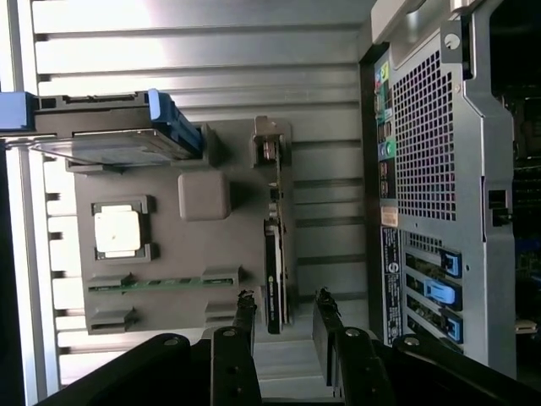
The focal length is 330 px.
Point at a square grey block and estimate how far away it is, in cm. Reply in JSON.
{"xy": [204, 189], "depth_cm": 19.4}
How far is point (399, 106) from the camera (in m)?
0.28
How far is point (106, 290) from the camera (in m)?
0.30
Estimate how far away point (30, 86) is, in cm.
33.0
